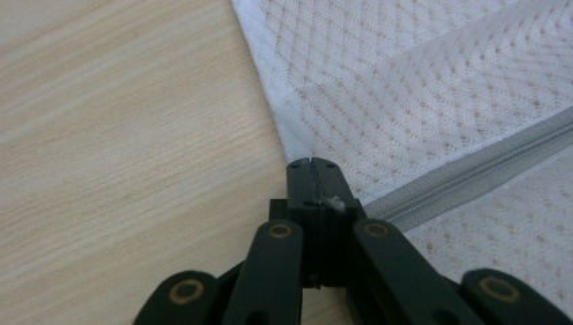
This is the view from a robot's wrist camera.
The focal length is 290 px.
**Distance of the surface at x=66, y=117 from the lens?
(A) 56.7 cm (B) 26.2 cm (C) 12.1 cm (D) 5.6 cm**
C

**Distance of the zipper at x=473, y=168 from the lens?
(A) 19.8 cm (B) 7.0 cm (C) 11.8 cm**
C

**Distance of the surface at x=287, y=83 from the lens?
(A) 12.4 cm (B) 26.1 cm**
A

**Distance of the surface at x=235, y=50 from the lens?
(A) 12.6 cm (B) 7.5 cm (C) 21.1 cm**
A

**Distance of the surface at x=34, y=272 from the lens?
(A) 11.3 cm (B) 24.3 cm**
A

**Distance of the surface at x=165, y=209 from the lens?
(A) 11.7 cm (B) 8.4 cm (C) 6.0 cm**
A

